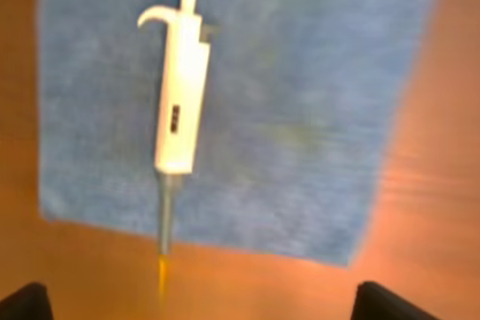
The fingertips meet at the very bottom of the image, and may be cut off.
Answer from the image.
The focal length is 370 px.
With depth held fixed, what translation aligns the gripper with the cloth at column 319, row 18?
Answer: right by 8.2 cm, up by 4.9 cm
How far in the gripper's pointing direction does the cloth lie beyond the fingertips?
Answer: approx. 24.2 cm
